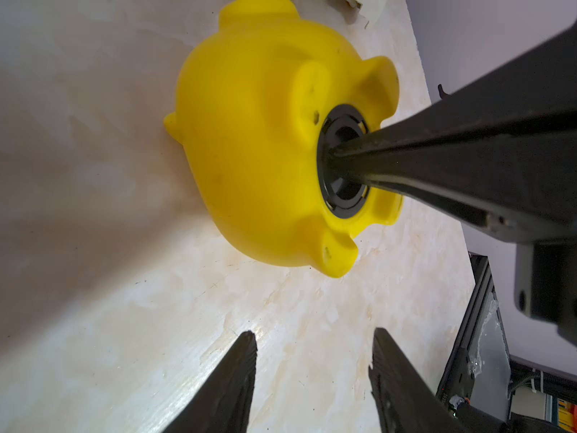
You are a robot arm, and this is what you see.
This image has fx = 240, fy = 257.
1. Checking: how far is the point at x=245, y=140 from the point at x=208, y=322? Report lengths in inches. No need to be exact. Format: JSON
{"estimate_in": 5}
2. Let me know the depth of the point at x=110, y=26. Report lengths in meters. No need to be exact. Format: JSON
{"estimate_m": 0.14}
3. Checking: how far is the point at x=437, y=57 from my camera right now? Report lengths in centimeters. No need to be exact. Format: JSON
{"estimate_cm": 41}
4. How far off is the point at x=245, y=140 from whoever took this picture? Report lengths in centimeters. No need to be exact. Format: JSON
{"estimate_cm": 8}
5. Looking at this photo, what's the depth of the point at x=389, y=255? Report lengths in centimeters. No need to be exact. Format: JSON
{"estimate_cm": 28}
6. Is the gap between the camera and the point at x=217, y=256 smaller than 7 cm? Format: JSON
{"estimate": false}
